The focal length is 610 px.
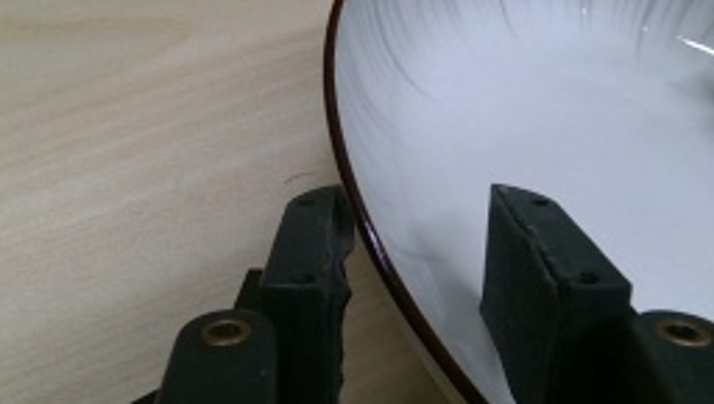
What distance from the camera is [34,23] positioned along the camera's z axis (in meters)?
0.172

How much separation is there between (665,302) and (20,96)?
0.571 ft

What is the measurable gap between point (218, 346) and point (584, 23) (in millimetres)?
167

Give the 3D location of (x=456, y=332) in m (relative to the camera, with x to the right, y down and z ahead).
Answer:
(0.018, 0.024, 0.112)

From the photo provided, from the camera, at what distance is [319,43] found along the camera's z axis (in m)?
0.192

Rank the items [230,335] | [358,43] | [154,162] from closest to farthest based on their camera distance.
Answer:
1. [230,335]
2. [358,43]
3. [154,162]

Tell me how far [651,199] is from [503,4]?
7.1 centimetres

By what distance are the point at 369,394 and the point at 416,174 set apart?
2.10 inches

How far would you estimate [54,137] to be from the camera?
157mm

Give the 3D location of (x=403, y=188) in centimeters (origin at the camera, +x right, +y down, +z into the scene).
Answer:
(1.0, -0.3, 13.7)

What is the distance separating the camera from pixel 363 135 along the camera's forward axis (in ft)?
0.425

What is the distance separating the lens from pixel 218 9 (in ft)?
0.624

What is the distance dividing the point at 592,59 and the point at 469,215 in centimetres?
8.1

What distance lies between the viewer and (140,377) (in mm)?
134

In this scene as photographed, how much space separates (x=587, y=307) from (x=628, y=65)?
14.5 cm

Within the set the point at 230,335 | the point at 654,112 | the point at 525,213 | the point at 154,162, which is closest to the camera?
the point at 230,335

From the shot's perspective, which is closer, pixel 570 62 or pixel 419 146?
pixel 419 146

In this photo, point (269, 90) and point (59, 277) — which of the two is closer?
point (59, 277)

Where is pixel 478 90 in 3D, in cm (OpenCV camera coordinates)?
(3.4, -3.1, 17.1)

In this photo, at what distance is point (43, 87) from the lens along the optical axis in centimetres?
16.3

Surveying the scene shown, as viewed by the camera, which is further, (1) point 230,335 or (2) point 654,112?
(2) point 654,112

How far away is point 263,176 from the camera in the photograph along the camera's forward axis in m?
0.165

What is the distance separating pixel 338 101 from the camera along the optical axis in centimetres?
11.5
